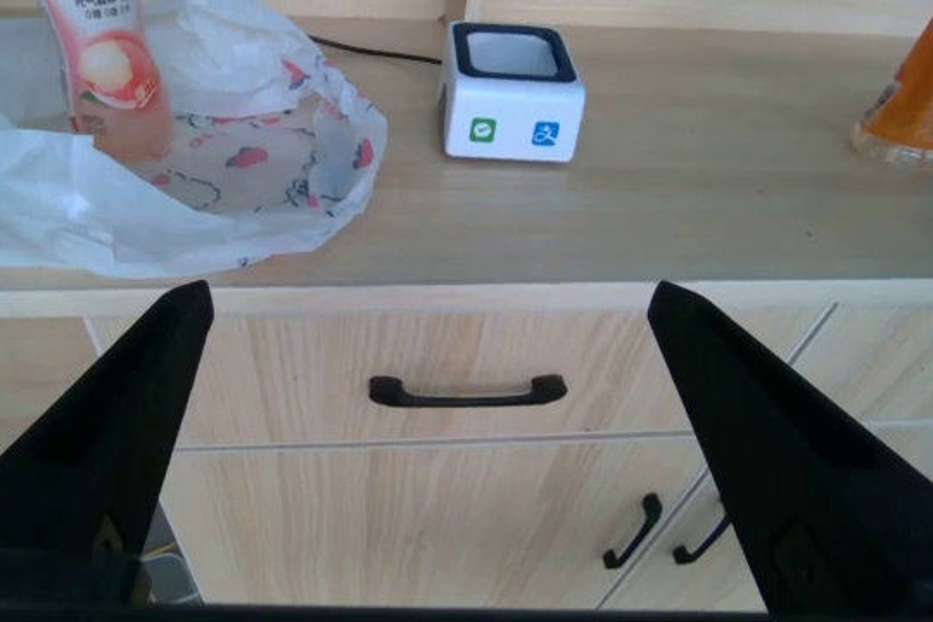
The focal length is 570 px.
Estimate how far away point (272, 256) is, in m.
0.332
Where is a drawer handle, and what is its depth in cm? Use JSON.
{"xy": [387, 387], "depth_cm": 37.0}
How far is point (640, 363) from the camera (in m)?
0.385
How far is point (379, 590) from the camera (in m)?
0.613
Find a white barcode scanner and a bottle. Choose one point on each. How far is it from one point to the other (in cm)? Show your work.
White barcode scanner: at (510, 88), depth ≈ 40.7 cm
Bottle: at (111, 71), depth ≈ 37.0 cm
Difference across the image ≈ 26.9 cm
Depth difference = 40.7 − 37.0 = 3.7 cm
Straight-line distance = √(difference across the image² + depth difference²) = √(26.9² + 3.7²) = 27.2 cm
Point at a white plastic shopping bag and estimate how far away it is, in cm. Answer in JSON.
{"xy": [258, 187], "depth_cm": 38.3}
